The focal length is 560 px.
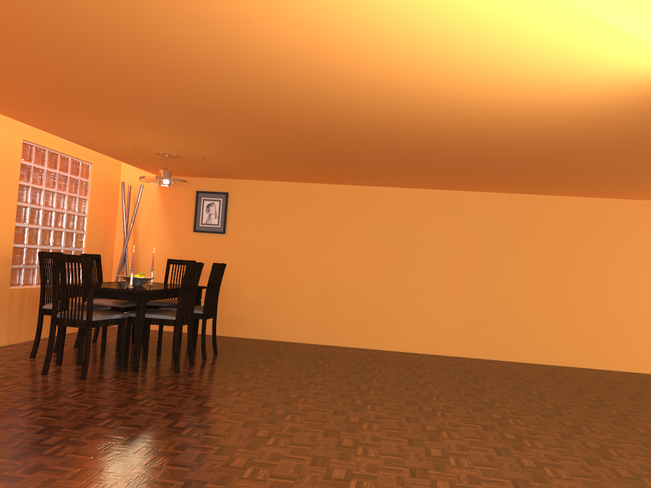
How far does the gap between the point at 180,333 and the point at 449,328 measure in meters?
2.68

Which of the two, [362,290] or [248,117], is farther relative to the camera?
[362,290]

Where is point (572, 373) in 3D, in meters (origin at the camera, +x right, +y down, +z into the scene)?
(2.30, 1.21, 5.26)

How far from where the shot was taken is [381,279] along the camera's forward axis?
5.93m

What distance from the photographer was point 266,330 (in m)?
6.06

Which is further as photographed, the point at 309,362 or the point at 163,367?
the point at 309,362

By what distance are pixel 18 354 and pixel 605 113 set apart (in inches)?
169

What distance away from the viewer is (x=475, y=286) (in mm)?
5801

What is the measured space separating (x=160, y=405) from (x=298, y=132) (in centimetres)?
190

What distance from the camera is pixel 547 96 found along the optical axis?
267cm

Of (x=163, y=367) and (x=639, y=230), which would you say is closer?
(x=163, y=367)

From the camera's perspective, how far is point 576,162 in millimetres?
4096

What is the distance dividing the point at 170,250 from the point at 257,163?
5.85 feet

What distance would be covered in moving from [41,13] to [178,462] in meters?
1.83

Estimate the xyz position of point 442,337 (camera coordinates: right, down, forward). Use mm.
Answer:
(1211, 962, 5821)

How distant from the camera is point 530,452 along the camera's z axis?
276cm

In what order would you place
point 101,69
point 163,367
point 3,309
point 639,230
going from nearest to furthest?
point 101,69
point 163,367
point 3,309
point 639,230

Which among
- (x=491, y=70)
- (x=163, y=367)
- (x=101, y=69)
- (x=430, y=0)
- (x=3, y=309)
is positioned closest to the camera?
(x=430, y=0)

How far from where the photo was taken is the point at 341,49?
2265mm

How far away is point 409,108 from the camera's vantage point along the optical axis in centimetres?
303

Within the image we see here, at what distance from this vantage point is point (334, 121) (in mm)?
3402

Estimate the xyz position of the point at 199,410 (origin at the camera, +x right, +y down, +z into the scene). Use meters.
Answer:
(-0.69, 0.92, 3.10)

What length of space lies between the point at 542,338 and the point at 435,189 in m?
1.87
